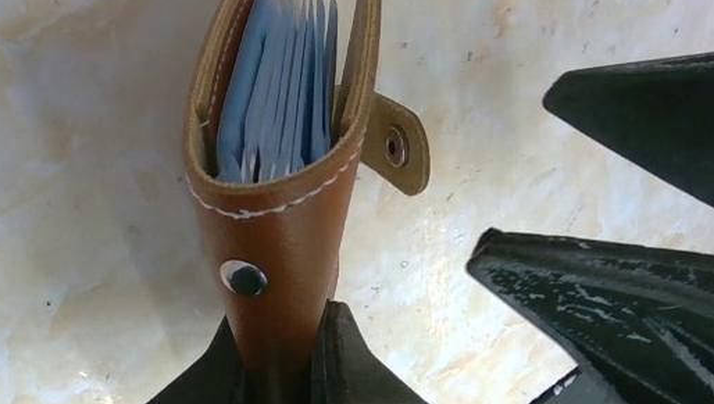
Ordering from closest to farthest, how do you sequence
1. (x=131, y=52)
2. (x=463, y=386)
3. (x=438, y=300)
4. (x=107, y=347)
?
(x=131, y=52), (x=107, y=347), (x=438, y=300), (x=463, y=386)

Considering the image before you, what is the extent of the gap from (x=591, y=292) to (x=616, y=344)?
1.8cm

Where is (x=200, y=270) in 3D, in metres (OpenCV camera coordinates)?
(-0.044, 0.019, 0.164)

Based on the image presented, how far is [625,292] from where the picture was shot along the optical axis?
12.1 centimetres

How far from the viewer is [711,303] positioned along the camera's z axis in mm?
112

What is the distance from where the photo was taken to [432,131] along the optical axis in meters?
0.201

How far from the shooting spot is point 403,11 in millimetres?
176

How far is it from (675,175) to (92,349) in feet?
0.542

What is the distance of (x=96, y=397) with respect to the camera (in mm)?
157

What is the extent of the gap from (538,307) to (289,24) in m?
0.082

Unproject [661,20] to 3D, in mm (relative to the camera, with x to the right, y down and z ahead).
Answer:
(122, -73, 260)

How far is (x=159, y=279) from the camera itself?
0.156m

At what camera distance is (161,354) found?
0.165 metres

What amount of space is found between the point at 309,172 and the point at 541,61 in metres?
0.169

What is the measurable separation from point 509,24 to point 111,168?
13.6cm

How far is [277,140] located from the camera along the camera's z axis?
87mm

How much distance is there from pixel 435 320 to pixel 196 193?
0.179 metres

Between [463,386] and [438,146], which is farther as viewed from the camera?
[463,386]

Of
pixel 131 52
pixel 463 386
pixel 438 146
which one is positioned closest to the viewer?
pixel 131 52

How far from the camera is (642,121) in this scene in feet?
0.547

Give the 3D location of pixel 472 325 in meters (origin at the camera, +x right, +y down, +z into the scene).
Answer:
(0.049, 0.053, 0.259)

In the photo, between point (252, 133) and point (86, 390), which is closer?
point (252, 133)
